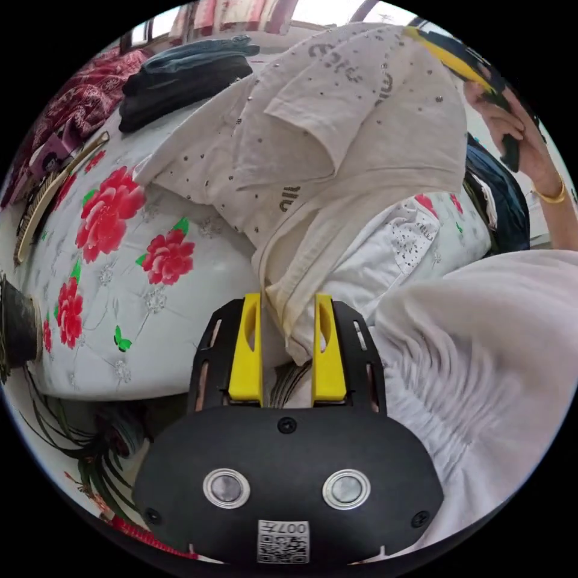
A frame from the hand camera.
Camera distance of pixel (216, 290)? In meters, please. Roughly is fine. 0.19 meters
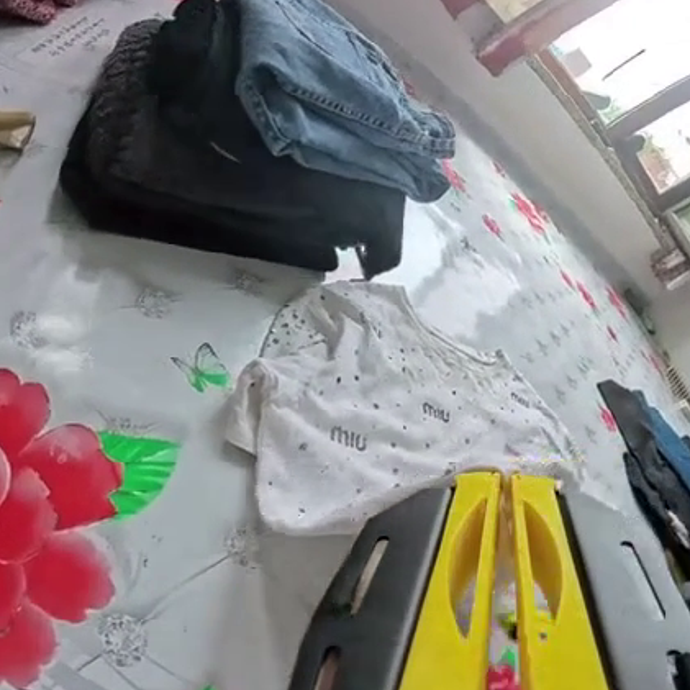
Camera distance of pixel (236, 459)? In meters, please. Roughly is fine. 0.38 meters
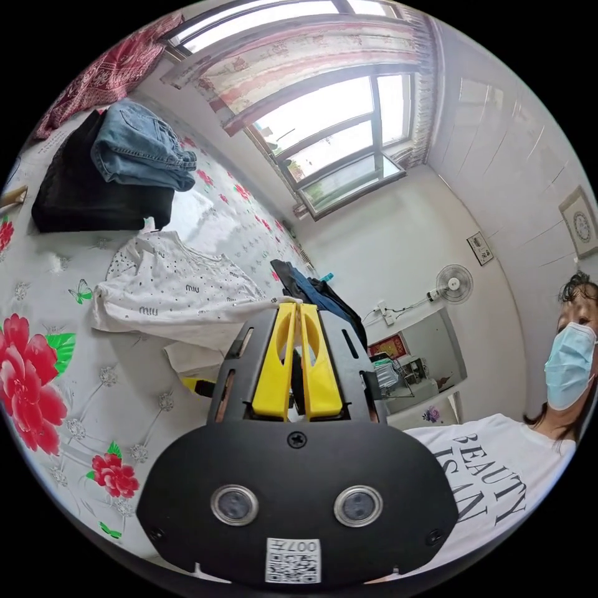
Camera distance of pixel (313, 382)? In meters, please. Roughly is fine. 0.07 meters
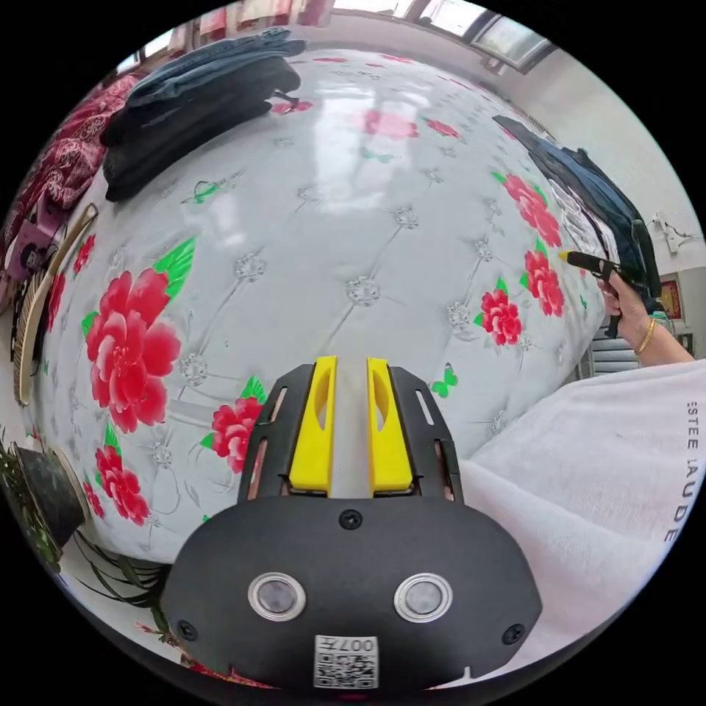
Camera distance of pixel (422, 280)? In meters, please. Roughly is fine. 0.21 meters
